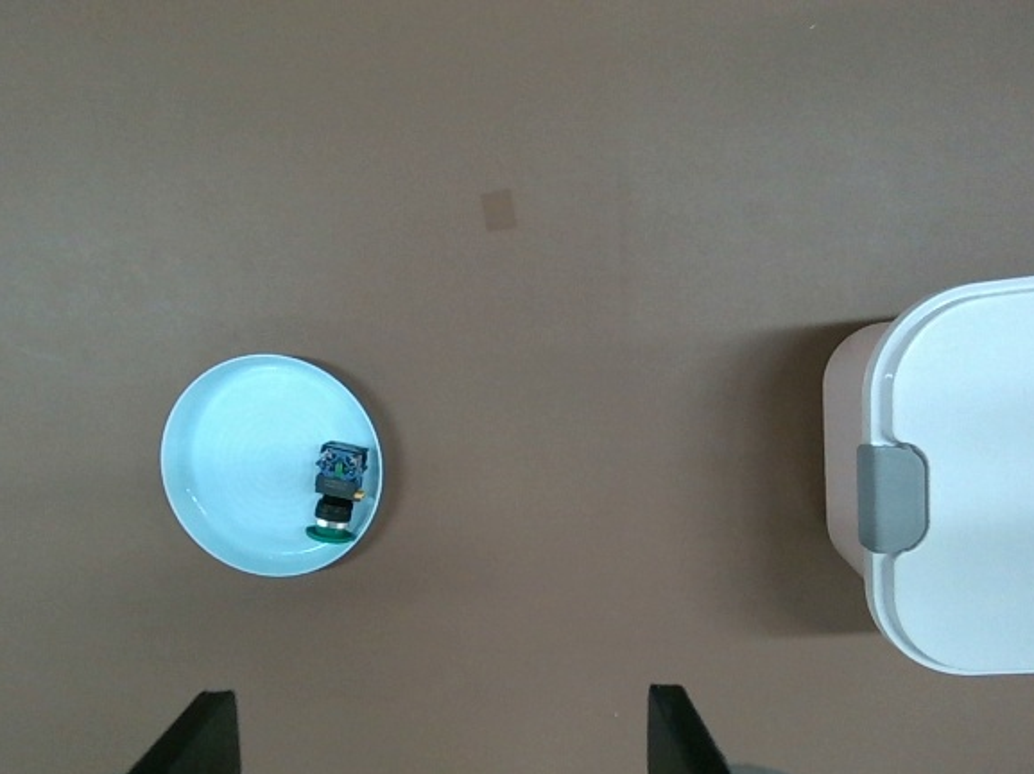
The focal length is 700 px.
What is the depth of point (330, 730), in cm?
62.0
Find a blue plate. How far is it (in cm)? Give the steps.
Position in the image: (248, 429)
Edge pixels: (271, 355), (271, 576)
Apparent size = 576 - 355 = 221 px
Real size ≈ 18.4 cm
Distance = focal length · real size / apparent size = 700 · 18.4 / 221 = 58.3 cm
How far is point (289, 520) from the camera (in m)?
0.59
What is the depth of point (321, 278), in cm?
56.0
